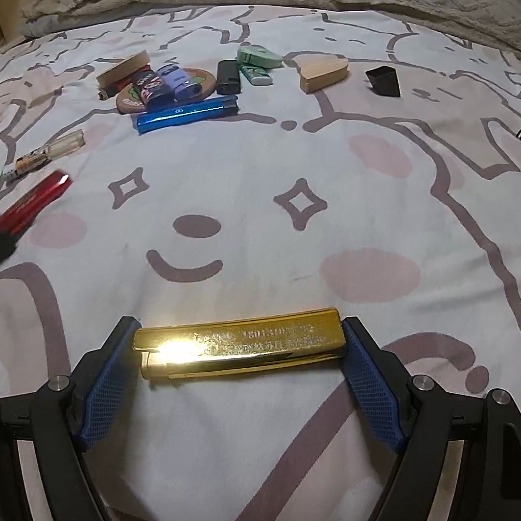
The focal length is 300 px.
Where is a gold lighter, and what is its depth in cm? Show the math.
Location: (240, 342)
Endpoints: (237, 320), (242, 374)
Apparent span = sqrt((242 - 237)^2 + (374 - 320)^2) = 54 px
Real span: about 1.9 cm
Distance = focal length * real span / apparent span = 300 * 1.9 / 54 = 10.6 cm
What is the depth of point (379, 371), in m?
0.08
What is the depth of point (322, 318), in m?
0.11
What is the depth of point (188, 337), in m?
0.10
